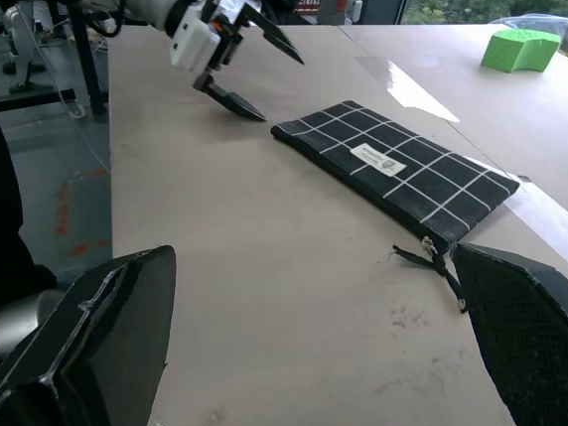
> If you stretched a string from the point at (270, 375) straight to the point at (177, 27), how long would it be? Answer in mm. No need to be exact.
344 mm
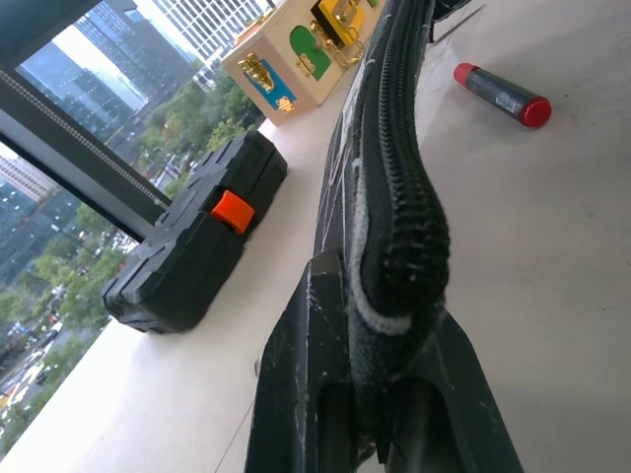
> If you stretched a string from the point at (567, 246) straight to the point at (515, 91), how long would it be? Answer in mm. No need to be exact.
109 mm
